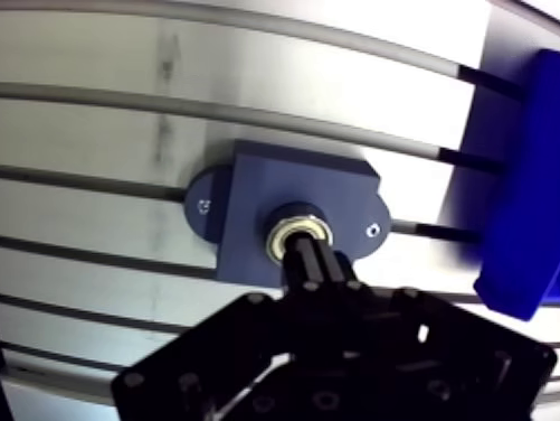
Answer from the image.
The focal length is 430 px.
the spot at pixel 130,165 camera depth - 9 inches
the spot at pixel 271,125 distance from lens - 9 inches
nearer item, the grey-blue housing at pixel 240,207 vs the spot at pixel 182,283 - the grey-blue housing at pixel 240,207
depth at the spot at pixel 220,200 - 9 inches
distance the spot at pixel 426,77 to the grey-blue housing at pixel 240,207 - 5 inches
